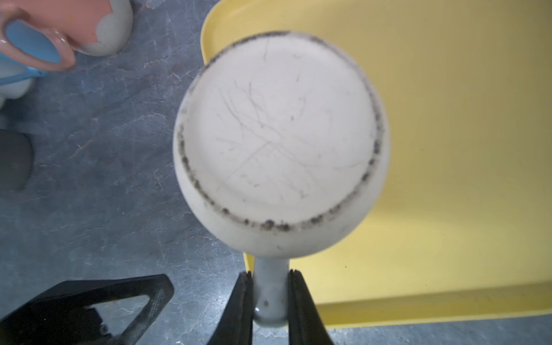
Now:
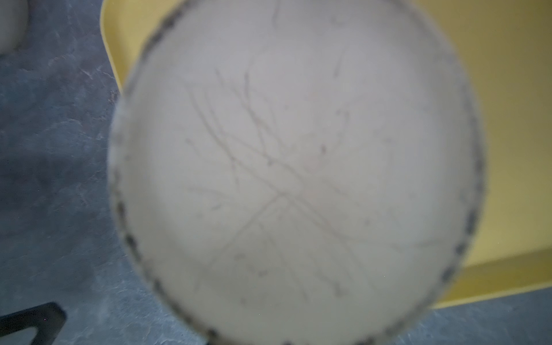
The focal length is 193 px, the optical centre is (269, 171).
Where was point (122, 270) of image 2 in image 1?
[187, 250]
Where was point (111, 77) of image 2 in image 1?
hidden
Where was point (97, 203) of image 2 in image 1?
[171, 187]
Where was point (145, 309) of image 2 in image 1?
[204, 289]
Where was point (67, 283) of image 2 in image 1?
[134, 256]
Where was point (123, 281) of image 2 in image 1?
[187, 260]
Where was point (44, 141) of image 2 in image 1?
[131, 130]
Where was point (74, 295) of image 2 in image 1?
[139, 268]
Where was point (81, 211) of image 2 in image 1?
[156, 193]
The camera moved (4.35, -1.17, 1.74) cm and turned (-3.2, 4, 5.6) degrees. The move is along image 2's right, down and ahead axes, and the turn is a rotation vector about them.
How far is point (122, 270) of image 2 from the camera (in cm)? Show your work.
Same point in image 1: (187, 250)
Lens distortion: small
With the camera's turn undone = (187, 250) rotated by (3.2, -4, -5.6) degrees = (180, 248)
Parallax in x = 180 − 122 = 58 px
Pixels from centre = 180 − 269 = -89 px
Depth = (focal length × move right − pixels from centre × move ahead) ÷ parallax = (193 × 4.35 − (-89) × 1.74) ÷ 58 = (839.55 − (-154.86)) ÷ 58 = 994.41 ÷ 58 = 17.1 cm
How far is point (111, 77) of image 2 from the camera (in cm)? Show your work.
Same point in image 1: hidden, so can't triangulate
Estimated depth ≈ 16.9 cm
